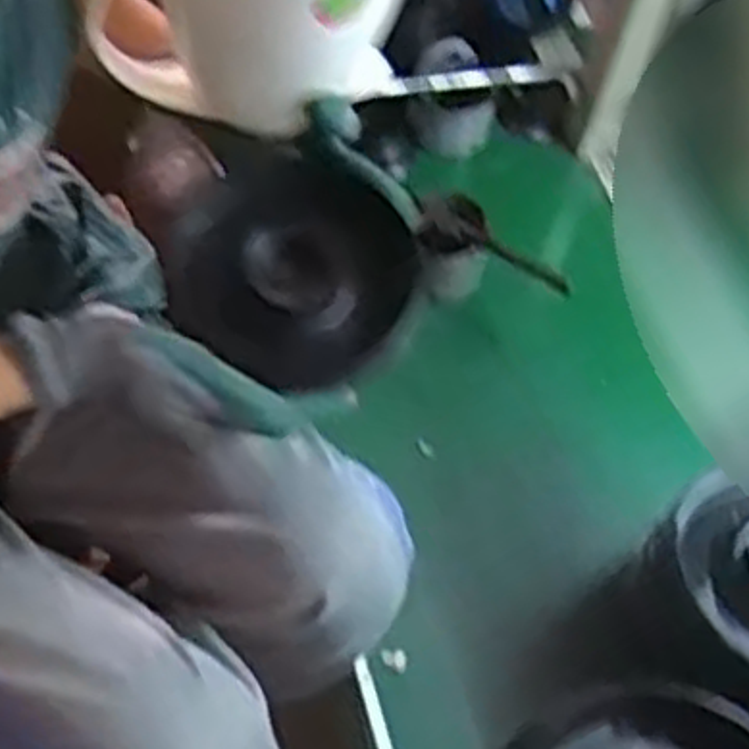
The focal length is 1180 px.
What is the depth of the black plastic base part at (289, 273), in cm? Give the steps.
Opposite edges: (164, 273), (420, 273)
Real span ≈ 15.7 cm
Span in pixels = 420 - 164 = 256 px
Distance = focal length × real span / span in pixels = 1180 × 15.7 / 256 = 72.4 cm
